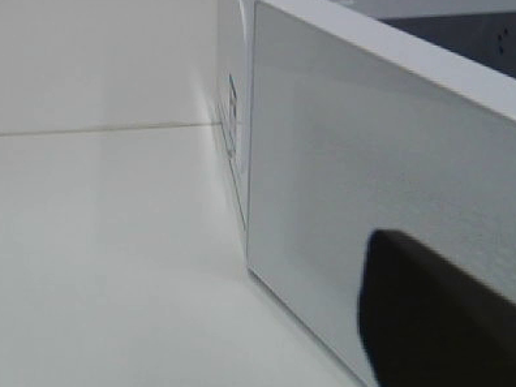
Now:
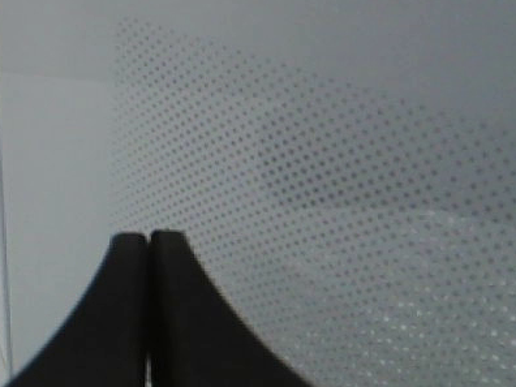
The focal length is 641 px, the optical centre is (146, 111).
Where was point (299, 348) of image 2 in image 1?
[350, 209]
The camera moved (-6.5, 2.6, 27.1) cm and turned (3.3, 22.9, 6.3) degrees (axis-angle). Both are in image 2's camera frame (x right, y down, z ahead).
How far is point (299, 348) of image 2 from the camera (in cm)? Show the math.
Match in image 1: (350, 209)
Lens distortion: small
With the camera's turn undone = (350, 209) rotated by (-3.3, -22.9, -6.3) degrees = (99, 234)
Parallax in x = 99 - 299 = -200 px
Pixels from centre = 99 - 146 = -47 px
Depth = (focal length * move right - pixels from centre * move ahead) / parallax = (641 * (-6.5) - (-47) * 27.1) / (-200) = (-4166.5 - (-1273.7)) / (-200) = -2892.8 / (-200) = 14.5 cm
